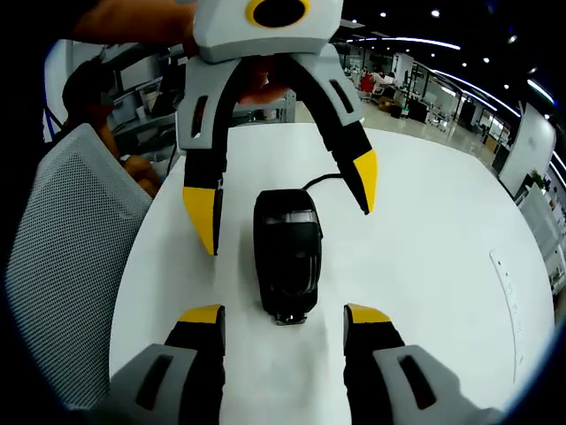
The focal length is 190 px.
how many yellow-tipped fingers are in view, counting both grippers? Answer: Four.
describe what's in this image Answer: A wrist or hand-held gripper view of a white table with a black device on it, a second yellow-tipped gripper reaching in from above, and a mesh chair and a large indoor workspace behind.
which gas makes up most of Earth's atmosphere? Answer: Nitrogen.
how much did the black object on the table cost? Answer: Can't tell its cost from a photo.
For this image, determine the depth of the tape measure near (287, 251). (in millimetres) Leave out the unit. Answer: 110
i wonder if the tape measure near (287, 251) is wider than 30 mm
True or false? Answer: True
